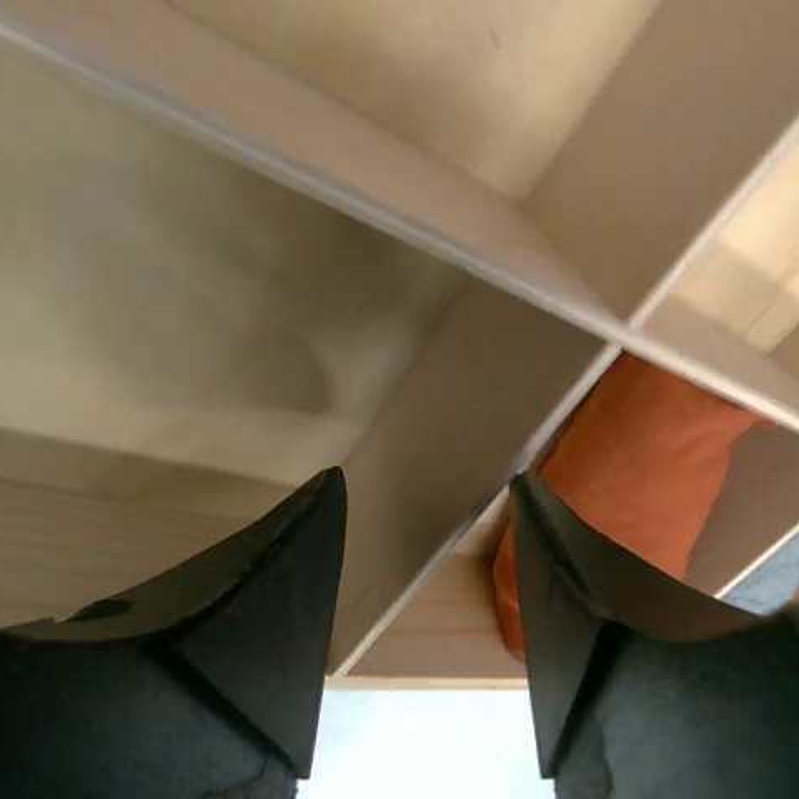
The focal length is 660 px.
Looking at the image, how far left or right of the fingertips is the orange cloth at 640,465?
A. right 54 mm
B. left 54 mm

A

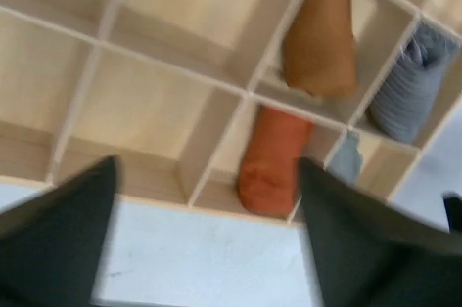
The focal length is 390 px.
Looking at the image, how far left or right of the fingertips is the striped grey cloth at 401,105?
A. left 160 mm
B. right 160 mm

B

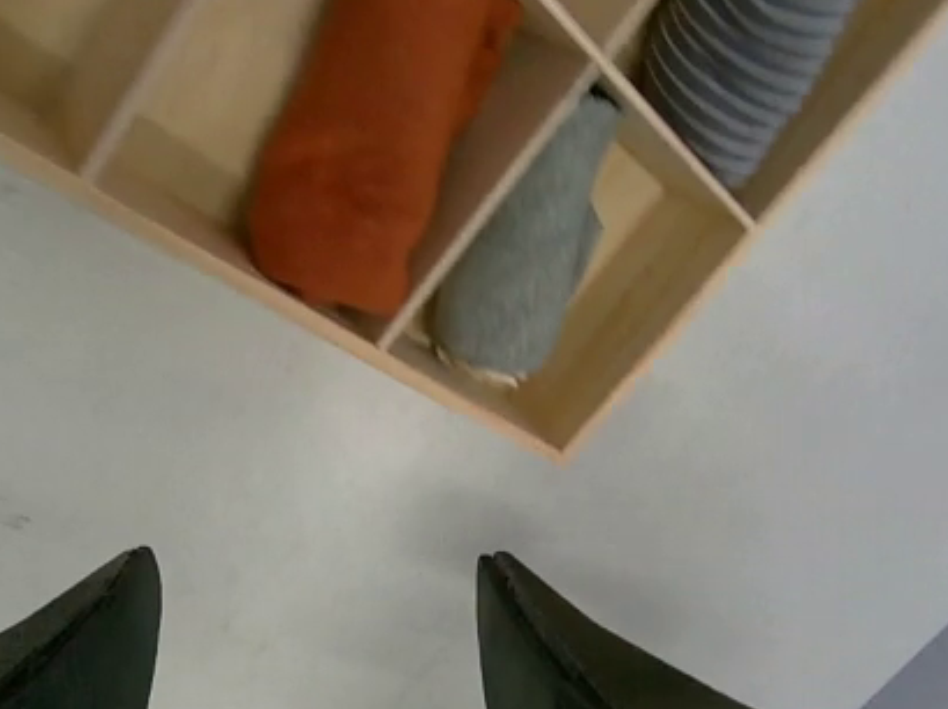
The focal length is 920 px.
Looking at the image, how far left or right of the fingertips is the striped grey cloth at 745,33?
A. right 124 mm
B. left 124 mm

A

